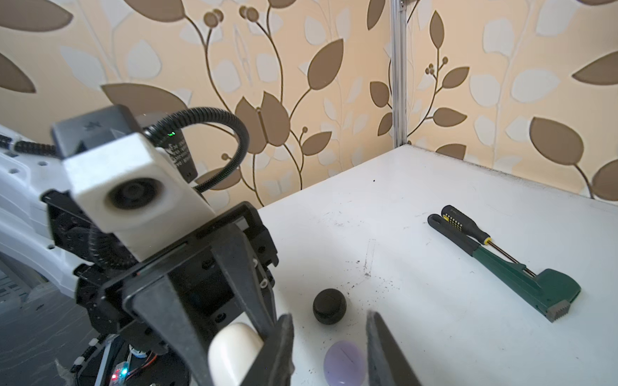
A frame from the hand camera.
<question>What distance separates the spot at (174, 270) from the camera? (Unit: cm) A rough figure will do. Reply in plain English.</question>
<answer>The spot at (174, 270) appears at a camera distance of 16 cm.</answer>
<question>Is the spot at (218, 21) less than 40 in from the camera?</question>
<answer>yes</answer>
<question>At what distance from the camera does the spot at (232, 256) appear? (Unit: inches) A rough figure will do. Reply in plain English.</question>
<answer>Seen from the camera, the spot at (232, 256) lies at a depth of 6 in.</answer>
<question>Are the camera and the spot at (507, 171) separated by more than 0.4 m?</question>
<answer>yes</answer>
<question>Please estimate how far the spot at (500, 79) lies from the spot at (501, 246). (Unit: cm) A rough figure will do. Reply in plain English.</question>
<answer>Between the spot at (500, 79) and the spot at (501, 246), the distance is 38 cm.</answer>
